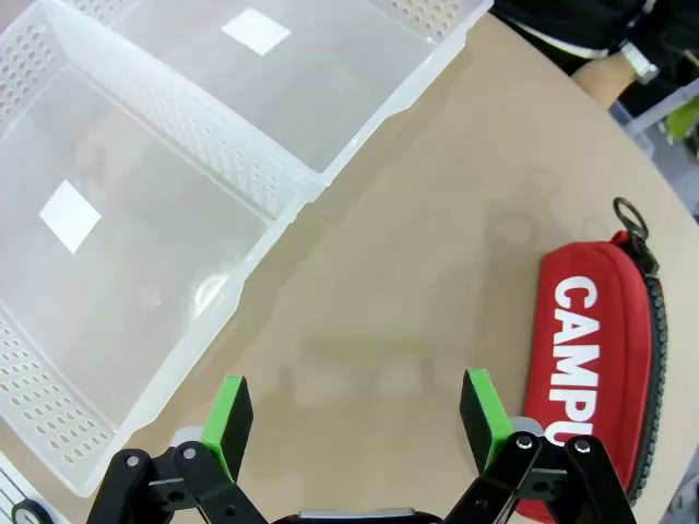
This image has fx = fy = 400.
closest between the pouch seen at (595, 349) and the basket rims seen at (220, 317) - the basket rims
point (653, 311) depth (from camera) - 202 mm
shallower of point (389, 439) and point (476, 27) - point (389, 439)
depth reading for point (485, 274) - 281 mm
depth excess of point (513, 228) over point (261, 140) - 94 mm
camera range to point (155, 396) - 167 mm
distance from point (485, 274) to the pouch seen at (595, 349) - 99 mm
